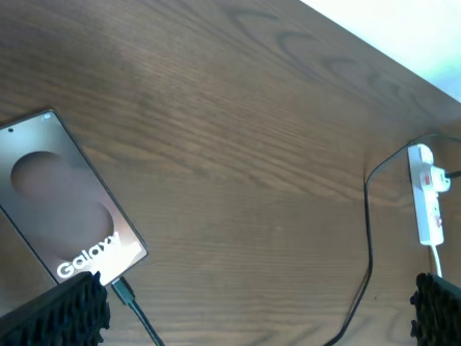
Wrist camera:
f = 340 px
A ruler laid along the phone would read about 16.1 centimetres.
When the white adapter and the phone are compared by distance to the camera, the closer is the phone.
